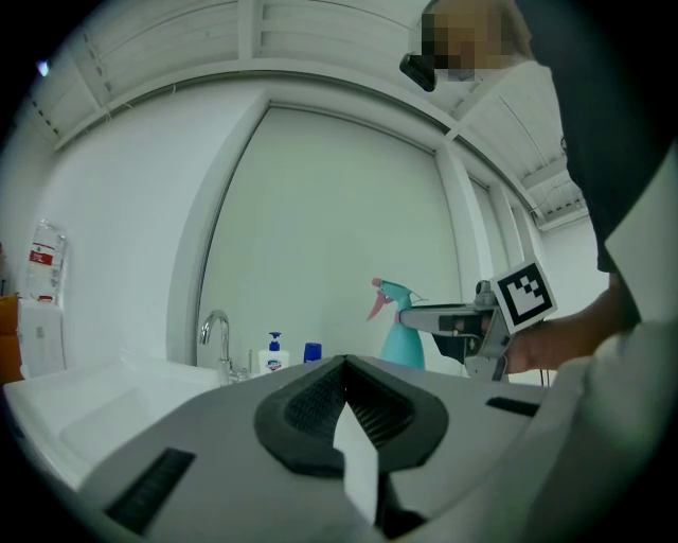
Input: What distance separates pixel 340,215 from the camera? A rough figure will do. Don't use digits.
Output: eight hundred six millimetres
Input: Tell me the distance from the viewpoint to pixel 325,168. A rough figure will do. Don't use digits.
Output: eight hundred forty-three millimetres
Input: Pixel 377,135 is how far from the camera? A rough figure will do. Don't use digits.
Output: one thousand fifty-one millimetres
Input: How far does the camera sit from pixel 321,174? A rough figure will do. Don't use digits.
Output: eight hundred twenty-seven millimetres
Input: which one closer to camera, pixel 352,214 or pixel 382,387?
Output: pixel 382,387
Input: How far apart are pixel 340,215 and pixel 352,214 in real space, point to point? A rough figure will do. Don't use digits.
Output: sixty-seven millimetres
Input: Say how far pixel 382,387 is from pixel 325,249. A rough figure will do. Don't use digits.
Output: seven hundred six millimetres
